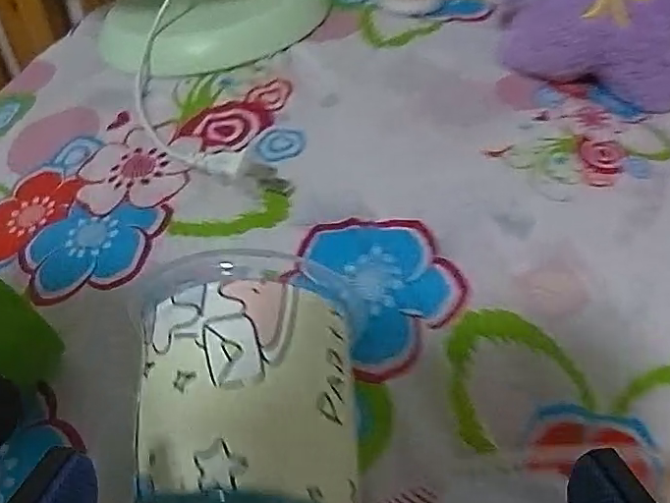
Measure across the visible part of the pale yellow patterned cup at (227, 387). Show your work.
Actual size ≈ 6.1 cm
Opposite edges: (138, 390), (354, 383)
Size in the image = √((354 - 138)² + (390 - 383)²) = 216 px
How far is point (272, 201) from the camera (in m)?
0.288
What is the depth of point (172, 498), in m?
0.141
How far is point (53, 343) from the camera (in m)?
0.215
